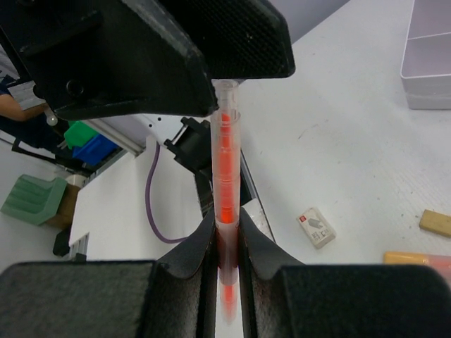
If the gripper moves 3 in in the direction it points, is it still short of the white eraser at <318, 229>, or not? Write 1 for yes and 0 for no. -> 1
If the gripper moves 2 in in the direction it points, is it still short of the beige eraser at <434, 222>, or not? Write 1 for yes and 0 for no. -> 1
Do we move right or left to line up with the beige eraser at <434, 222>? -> Right.
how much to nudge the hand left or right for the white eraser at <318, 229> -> Right 12.6 cm.
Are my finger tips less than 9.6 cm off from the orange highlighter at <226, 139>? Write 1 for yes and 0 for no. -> 1
